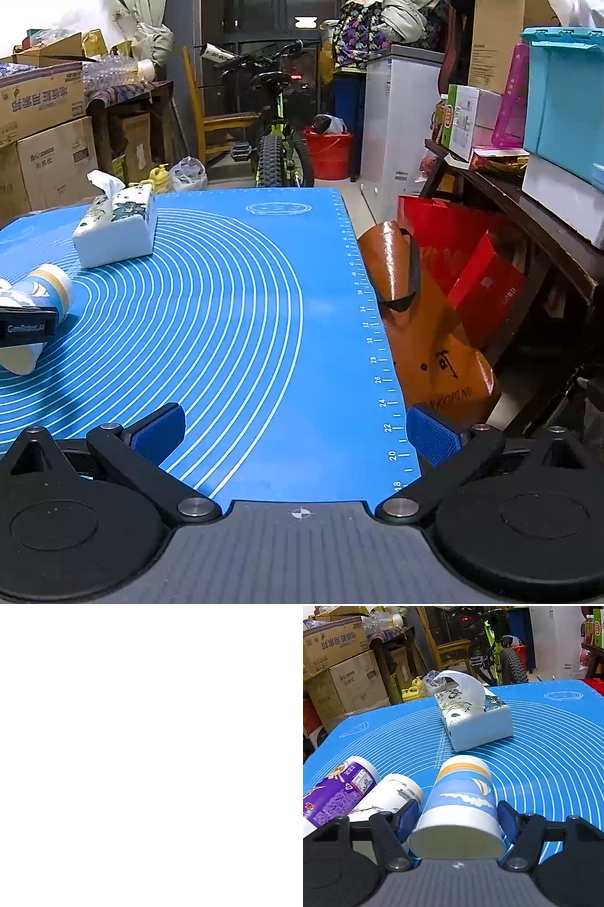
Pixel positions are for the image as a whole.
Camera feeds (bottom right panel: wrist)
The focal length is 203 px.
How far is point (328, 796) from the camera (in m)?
0.16
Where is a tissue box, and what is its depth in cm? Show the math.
Pixel: (475, 717)
Edge pixels: (462, 672), (485, 743)
Size in pixels = sqrt((485 - 462)^2 + (743 - 672)^2) = 75 px
True size ≈ 10.2 cm
Distance from the camera = focal length * true size / size in pixels = 203 * 10.2 / 75 = 27.6 cm
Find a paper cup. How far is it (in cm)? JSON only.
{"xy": [461, 804], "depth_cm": 11.2}
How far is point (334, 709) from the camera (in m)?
0.86
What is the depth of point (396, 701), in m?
1.31
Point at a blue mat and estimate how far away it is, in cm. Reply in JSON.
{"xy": [567, 782], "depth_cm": 19.7}
